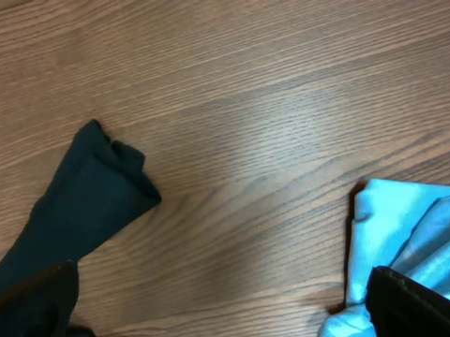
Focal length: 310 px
To be in line with the blue cloth at column 441, row 232, the fingertips should slide 21.1 cm to the right.
Measured from the camera, the blue cloth at column 441, row 232 is 29.3 cm away.
